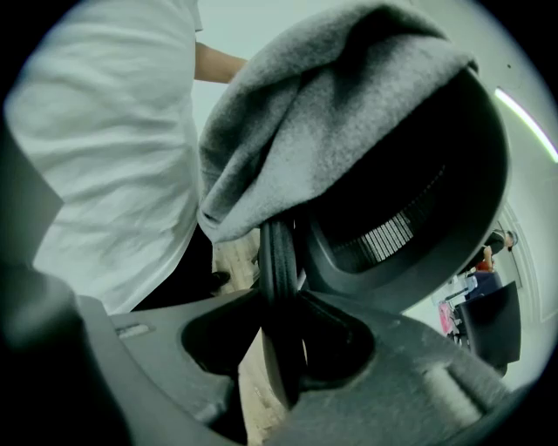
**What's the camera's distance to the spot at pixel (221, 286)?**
approximately 102.3 cm

